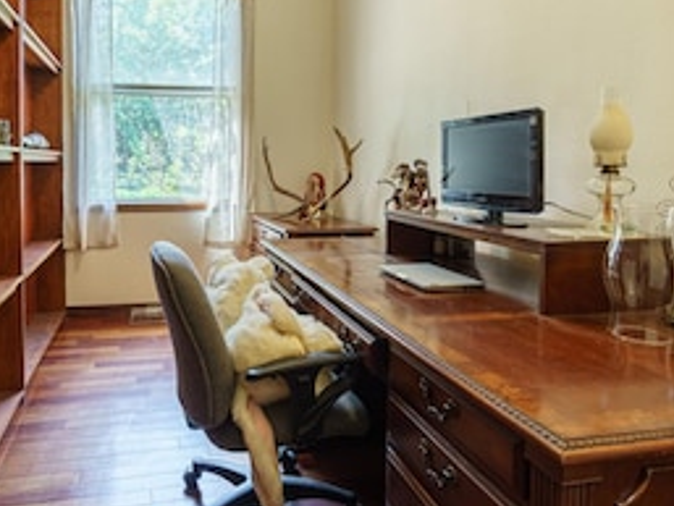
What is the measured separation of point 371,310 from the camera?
4.88 feet

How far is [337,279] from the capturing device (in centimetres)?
187

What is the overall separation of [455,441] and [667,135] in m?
1.07

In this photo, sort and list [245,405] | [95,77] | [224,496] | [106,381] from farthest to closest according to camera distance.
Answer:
[95,77], [106,381], [224,496], [245,405]

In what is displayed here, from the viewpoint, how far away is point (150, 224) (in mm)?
3611

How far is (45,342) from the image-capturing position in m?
2.91

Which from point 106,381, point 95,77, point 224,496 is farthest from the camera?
point 95,77

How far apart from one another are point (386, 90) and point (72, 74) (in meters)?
1.93

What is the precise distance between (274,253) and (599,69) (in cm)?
136

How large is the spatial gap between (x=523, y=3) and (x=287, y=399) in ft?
5.30

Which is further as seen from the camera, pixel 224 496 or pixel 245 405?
pixel 224 496

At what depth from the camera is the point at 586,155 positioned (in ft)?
6.31

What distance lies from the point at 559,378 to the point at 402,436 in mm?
388

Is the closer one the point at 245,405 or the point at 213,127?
the point at 245,405

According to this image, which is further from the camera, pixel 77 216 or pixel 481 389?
pixel 77 216

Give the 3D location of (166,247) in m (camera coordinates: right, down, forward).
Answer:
(-0.47, -0.02, 1.44)

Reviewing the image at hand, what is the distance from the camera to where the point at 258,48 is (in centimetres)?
367

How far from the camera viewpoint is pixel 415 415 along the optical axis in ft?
4.23

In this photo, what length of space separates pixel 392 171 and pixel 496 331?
1892mm

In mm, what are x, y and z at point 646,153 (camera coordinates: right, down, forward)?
(826, -307, 1738)

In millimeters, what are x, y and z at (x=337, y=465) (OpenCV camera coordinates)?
(-49, 752, 2249)

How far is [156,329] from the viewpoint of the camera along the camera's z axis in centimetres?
345

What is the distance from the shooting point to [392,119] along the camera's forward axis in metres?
3.13
